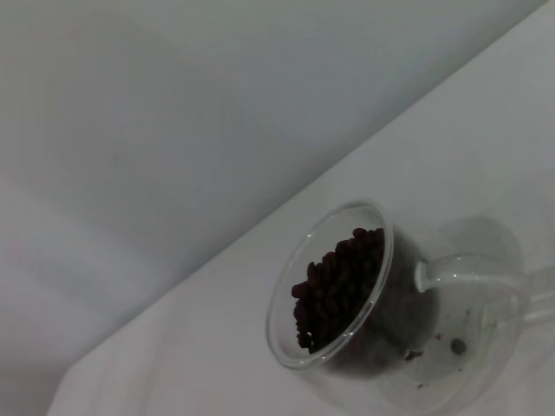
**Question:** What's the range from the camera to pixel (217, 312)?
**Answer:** 20.8 in.

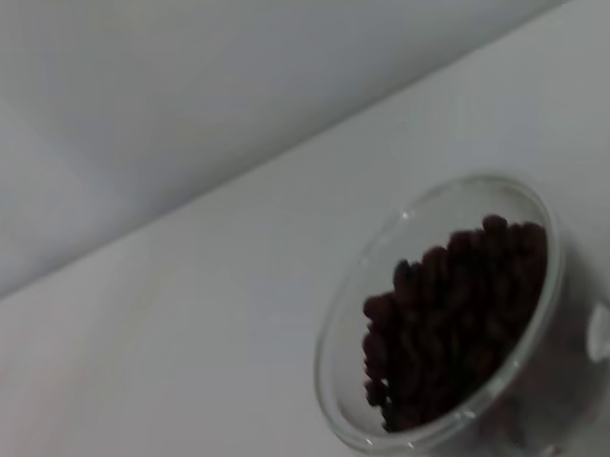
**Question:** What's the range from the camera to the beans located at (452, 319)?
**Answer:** 9.9 in.

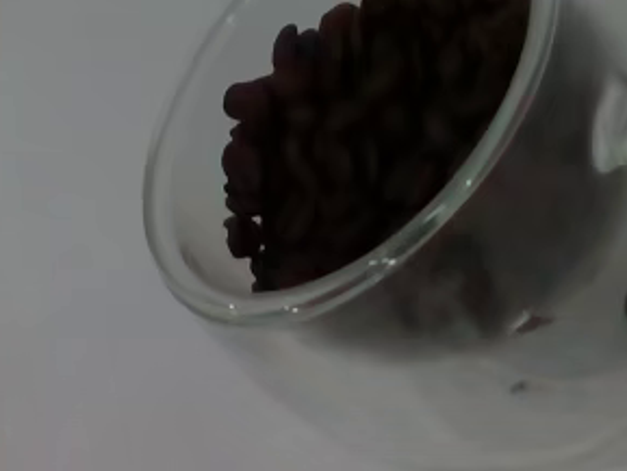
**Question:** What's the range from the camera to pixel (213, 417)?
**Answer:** 12.8 in.

